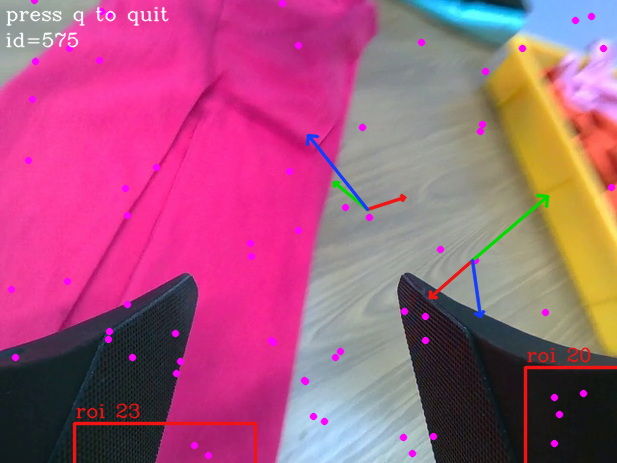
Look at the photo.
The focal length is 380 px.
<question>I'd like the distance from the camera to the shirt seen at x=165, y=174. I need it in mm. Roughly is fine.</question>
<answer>around 247 millimetres</answer>
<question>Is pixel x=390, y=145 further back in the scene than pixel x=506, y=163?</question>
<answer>no</answer>
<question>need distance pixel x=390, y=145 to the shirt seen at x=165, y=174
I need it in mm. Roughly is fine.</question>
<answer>around 209 millimetres</answer>
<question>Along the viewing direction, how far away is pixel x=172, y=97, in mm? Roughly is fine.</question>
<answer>around 268 millimetres</answer>
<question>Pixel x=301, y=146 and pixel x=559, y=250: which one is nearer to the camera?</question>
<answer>pixel x=301, y=146</answer>
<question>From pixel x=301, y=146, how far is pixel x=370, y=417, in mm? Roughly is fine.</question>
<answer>around 203 millimetres</answer>
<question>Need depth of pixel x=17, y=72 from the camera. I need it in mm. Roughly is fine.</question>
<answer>around 242 millimetres</answer>
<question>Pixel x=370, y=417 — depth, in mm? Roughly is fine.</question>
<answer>around 243 millimetres</answer>
